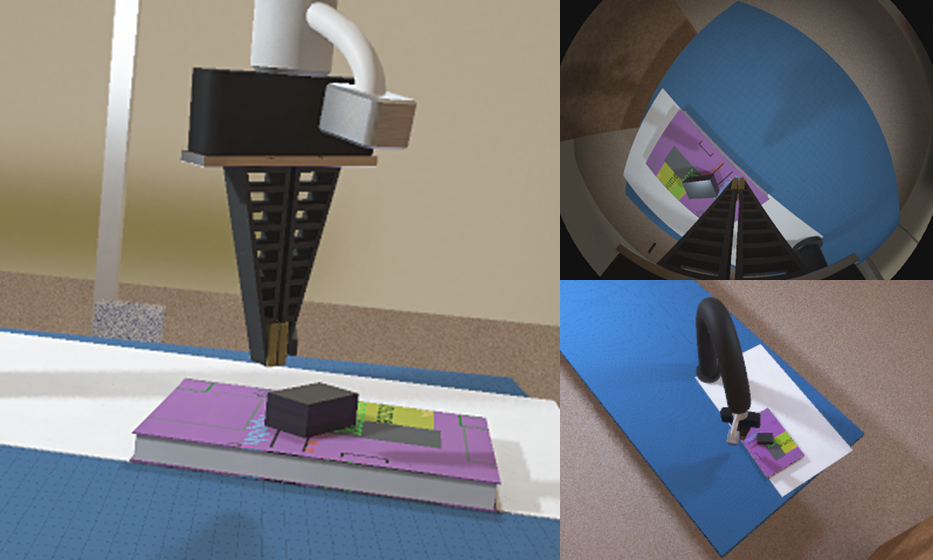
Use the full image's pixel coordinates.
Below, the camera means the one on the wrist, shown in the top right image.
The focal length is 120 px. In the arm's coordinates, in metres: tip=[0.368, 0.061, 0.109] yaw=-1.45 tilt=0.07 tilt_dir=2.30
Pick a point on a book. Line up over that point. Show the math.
Book: at (693, 160)
Where the gripper would land: (743, 163)
Gap right in the picture: about -0.080 m
Gap up in the picture: about 0.006 m
Picture right, in the arm's axes = (cos(yaw), sin(yaw)) = (cos(-1.45), sin(-1.45)) = (0.121, -0.993)
Picture up, in the arm's axes = (-sin(yaw), cos(yaw)) = (0.993, 0.121)
Move = gap right * picture right + gap up * picture up = -0.080 * (0.121, -0.993) + 0.006 * (0.993, 0.121) = (-0.004, 0.080) m
Target = tip + move = (0.368, 0.061) + (-0.004, 0.080) = (0.364, 0.141) m
Length of the move = sqrt((-0.004)^2 + 0.080^2) = 0.080 m
Already lined up (within 0.02 m)? 0.080 >= 0.02, so no
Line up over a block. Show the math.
Block: at (701, 186)
Where the gripper would land: (743, 163)
Gap right in the picture: about -0.060 m
Gap up in the picture: about -0.028 m
Picture right, in the arm's axes = (cos(yaw), sin(yaw)) = (cos(-1.45), sin(-1.45)) = (0.121, -0.993)
Picture up, in the arm's axes = (-sin(yaw), cos(yaw)) = (0.993, 0.121)
Move = gap right * picture right + gap up * picture up = -0.060 * (0.121, -0.993) + (-0.028) * (0.993, 0.121) = (-0.035, 0.056) m
Target = tip + move = (0.368, 0.061) + (-0.035, 0.056) = (0.333, 0.117) m
Length of the move = sqrt((-0.035)^2 + 0.056^2) = 0.066 m
Already lined up (within 0.02 m)? 0.066 >= 0.02, so no
